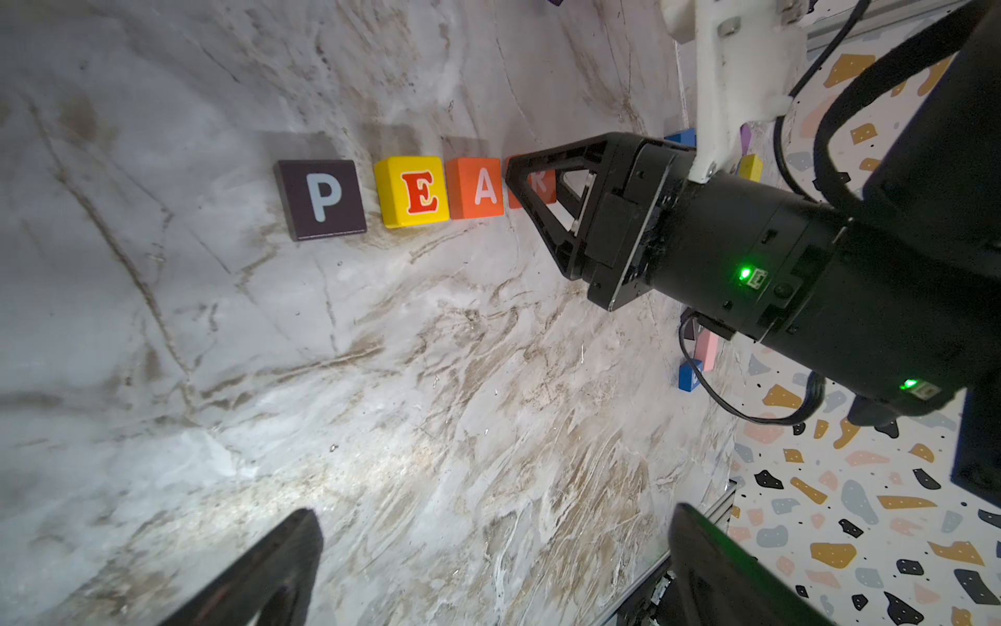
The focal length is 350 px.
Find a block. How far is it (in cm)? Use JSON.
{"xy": [408, 177], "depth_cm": 16.4}
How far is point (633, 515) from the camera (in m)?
0.42
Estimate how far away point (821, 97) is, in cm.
56.1
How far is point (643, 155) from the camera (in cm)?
13.1
